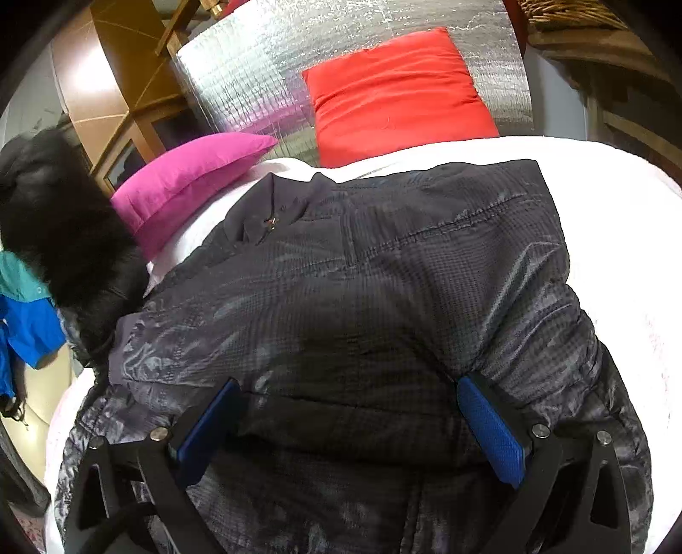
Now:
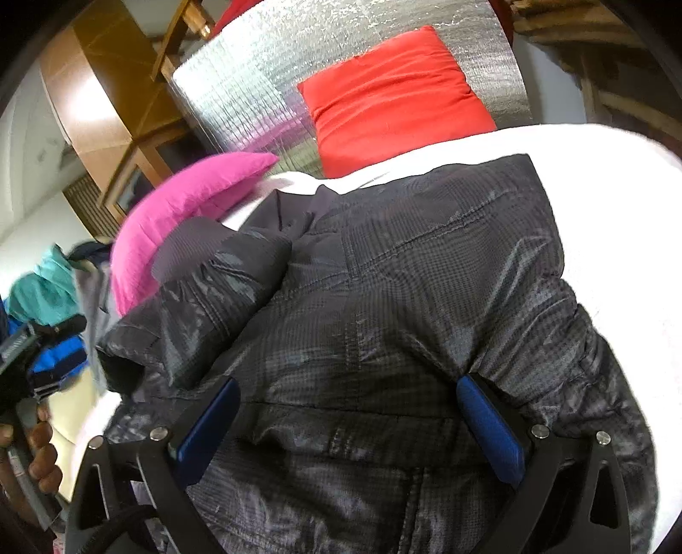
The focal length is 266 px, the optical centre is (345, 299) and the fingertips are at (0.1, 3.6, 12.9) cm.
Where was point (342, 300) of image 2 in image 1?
[341, 288]
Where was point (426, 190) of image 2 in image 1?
[432, 186]
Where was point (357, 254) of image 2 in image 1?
[356, 242]
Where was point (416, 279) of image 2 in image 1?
[420, 274]
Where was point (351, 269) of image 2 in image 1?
[349, 256]
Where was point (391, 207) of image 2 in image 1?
[395, 199]
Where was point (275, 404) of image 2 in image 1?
[265, 394]
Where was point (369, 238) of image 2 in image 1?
[371, 227]
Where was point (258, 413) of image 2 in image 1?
[247, 404]
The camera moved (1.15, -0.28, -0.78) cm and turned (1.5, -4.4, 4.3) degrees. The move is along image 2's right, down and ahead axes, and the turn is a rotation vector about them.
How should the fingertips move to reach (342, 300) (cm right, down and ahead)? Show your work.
Match in image 1: (341, 288)
Lens distortion: small
With the camera's turn undone = (341, 288) rotated by (-1.5, 4.4, -4.3) degrees = (361, 295)
Disparity in x = 361 - 342 = 19 px
Pixels from centre = 361 - 345 = 16 px
Depth = (focal length * move right - pixels from centre * move ahead) / disparity = (266 * 1.15 - 16 * (-0.78)) / 19 = (305.9 - (-12.48)) / 19 = 318.38 / 19 = 16.8 cm
Right of the camera = (x - centre x) * depth / focal length = (342 - 345) * 16.8 / 266 = -0.2 cm
Down from the camera = (y - centre y) * depth / focal length = (300 - 299) * 16.8 / 266 = 0.1 cm
Offset = (right, down, depth) - fingertips = (-0.2, 0.1, 16.8) - (0.1, 3.6, 12.9) = (-0.3, -3.5, 3.9) cm
Is that point where the fingertips would close? no
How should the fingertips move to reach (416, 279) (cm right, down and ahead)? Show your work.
Match in image 1: (420, 274)
Lens distortion: small
With the camera's turn undone = (420, 274) rotated by (-1.5, 4.4, -4.3) degrees = (440, 274)
Disparity in x = 440 - 416 = 24 px
Pixels from centre = 440 - 345 = 95 px
Depth = (focal length * move right - pixels from centre * move ahead) / disparity = (266 * 1.15 - 95 * (-0.78)) / 24 = (305.9 - (-74.1)) / 24 = 380 / 24 = 15.8 cm
Right of the camera = (x - centre x) * depth / focal length = (416 - 345) * 15.8 / 266 = 4.2 cm
Down from the camera = (y - centre y) * depth / focal length = (279 - 299) * 15.8 / 266 = -1.2 cm
Offset = (right, down, depth) - fingertips = (4.2, -1.2, 15.8) - (0.1, 3.6, 12.9) = (4.1, -4.8, 2.9) cm
Is that point where the fingertips would close? no
